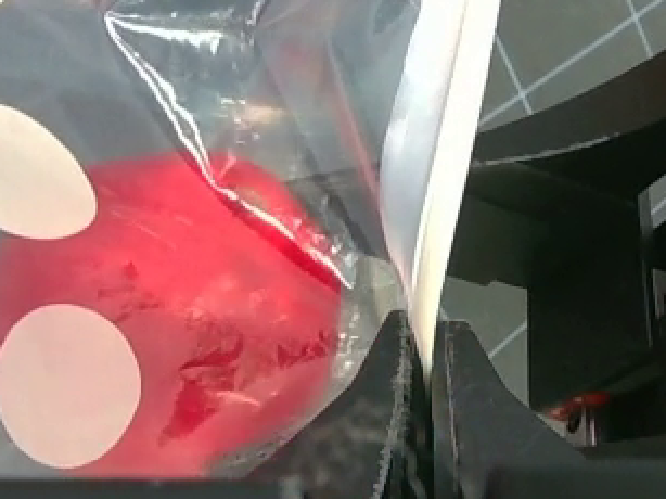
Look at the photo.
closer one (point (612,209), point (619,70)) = point (612,209)
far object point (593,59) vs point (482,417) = point (593,59)
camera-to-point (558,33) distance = 46.1 cm
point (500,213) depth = 20.3 cm
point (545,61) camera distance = 45.8 cm
